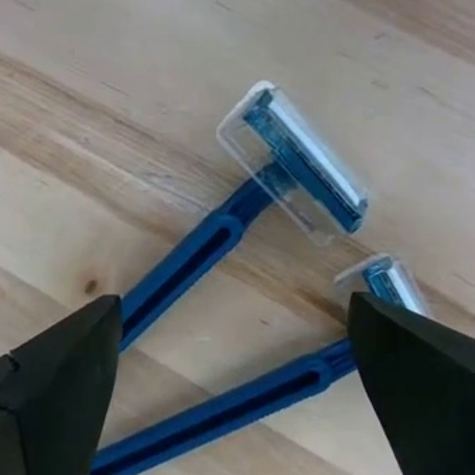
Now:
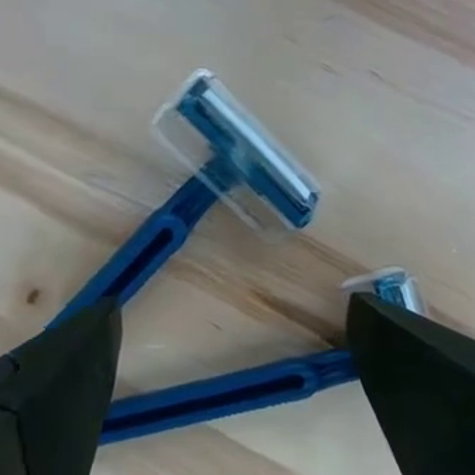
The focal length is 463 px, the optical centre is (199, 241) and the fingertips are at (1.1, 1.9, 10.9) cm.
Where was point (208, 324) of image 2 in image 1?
[256, 319]
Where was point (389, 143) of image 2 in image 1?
[435, 155]
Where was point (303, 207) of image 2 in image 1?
[354, 212]
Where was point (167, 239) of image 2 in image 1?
[224, 238]
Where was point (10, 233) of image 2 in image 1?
[72, 227]
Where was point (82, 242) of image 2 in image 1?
[140, 238]
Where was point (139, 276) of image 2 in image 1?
[195, 272]
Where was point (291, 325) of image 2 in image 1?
[333, 324]
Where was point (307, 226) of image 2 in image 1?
[357, 232]
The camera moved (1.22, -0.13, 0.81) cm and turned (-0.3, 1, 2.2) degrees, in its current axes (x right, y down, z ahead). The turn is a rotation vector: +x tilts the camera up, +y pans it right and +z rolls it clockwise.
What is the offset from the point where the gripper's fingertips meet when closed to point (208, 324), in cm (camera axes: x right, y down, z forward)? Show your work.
Same point in image 1: (256, 319)
Lens distortion: small
Without the rotation = (256, 319) rotated by (0.3, -1, -2.2) degrees = (251, 314)
Shift in x = 251 − 208 = 43 px
Pixels from centre = 251 − 199 = 52 px
Depth = (focal length × move right − pixels from centre × move ahead) / shift = (463 × 1.22 − 52 × 0.81) / 43 = (564.86 − 42.12) / 43 = 522.74 / 43 = 12.2 cm
Right of the camera = (x − centre x) × depth / focal length = (208 − 199) × 12.2 / 463 = 0.2 cm
Down from the camera = (y − centre y) × depth / focal length = (324 − 241) × 12.2 / 463 = 2.2 cm
From the fingertips = (right, down, depth) − fingertips = (0.2, 2.2, 12.2) − (1.1, 1.9, 10.9) = (-0.9, 0.3, 1.3) cm
Between the fingers? maybe
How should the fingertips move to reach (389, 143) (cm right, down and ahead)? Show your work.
Same point in image 1: (435, 155)
Lens distortion: small
Without the rotation = (435, 155) rotated by (0.3, -1, -2.2) degrees = (422, 144)
Shift in x = 422 − 389 = 33 px
Pixels from centre = 422 − 199 = 223 px
Depth = (focal length × move right − pixels from centre × move ahead) / shift = (463 × 1.22 − 223 × 0.81) / 33 = (564.86 − 180.63) / 33 = 384.23 / 33 = 11.6 cm
Right of the camera = (x − centre x) × depth / focal length = (389 − 199) × 11.6 / 463 = 4.8 cm
Down from the camera = (y − centre y) × depth / focal length = (143 − 241) × 11.6 / 463 = -2.5 cm
From the fingertips = (right, down, depth) − fingertips = (4.8, -2.5, 11.6) − (1.1, 1.9, 10.9) = (3.7, -4.4, 0.7) cm
Between the fingers? no
